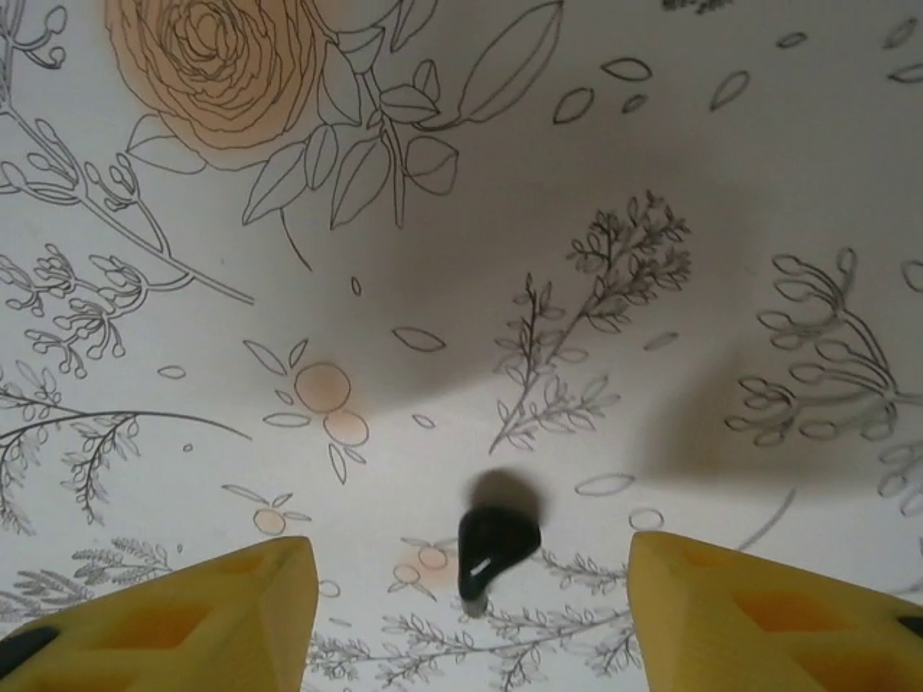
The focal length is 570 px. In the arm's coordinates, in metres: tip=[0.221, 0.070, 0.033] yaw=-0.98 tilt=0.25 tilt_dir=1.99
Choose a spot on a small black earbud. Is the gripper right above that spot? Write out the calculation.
Small black earbud: at (498, 537)
Spot straight below the gripper: (498, 480)
Offset right in the image ≈ 0.002 m
Offset up in the image ≈ -0.007 m
Image right, in the arm's axes = (cos(yaw), sin(yaw)) = (cos(-0.98), sin(-0.98)) = (0.557, -0.830)
Image up, in the arm's axes = (-sin(yaw), cos(yaw)) = (0.830, 0.557)
Move = offset right * image right + offset up * image up = 0.002 * (0.557, -0.830) + (-0.007) * (0.830, 0.557) = (-0.005, -0.006) m
New position = tip + move = (0.221, 0.070) + (-0.005, -0.006) = (0.216, 0.064) m
Distance to move = sqrt((-0.005)^2 + (-0.006)^2) = 0.008 m
Lined up (within 0.02 m)? 0.008 < 0.02, so yes
